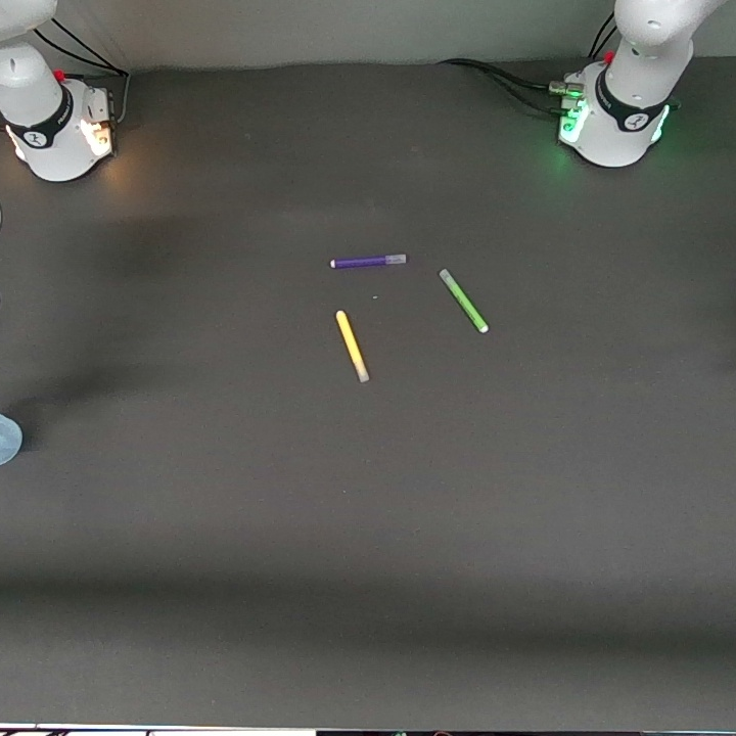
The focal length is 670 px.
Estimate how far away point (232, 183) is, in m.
1.25
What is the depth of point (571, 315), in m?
1.13
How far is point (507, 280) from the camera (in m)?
1.16
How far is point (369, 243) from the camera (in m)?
1.19
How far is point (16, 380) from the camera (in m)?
1.13
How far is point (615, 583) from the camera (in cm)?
97.4
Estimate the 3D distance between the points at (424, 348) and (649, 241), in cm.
44.8
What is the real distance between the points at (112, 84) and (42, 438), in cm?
72.8
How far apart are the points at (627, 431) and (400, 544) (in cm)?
40.2
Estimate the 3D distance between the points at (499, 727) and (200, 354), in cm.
72.1
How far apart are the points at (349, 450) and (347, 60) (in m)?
0.79
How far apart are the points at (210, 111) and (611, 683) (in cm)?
119.1
